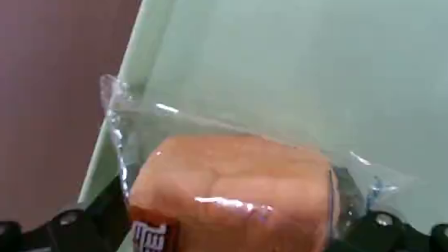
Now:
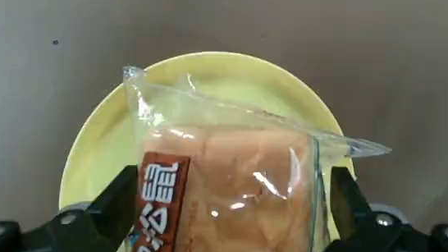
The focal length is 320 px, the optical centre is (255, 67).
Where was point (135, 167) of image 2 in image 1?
on the gripper
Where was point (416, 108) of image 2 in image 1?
out of view
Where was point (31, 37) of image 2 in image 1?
out of view
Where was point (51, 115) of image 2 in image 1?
out of view
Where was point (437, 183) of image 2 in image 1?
out of view
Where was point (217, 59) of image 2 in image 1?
out of view
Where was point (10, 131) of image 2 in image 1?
out of view
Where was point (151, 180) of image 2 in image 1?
moved
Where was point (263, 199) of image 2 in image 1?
out of view
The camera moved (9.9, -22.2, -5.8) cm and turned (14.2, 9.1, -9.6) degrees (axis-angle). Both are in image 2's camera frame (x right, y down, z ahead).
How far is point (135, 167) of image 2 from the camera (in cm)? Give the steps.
Match in image 1: it moves with the camera, so can't triangulate
Estimated depth ≈ 13.6 cm
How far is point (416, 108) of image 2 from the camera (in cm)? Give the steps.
Match in image 1: out of view, so can't triangulate
Estimated depth ≈ 24.1 cm
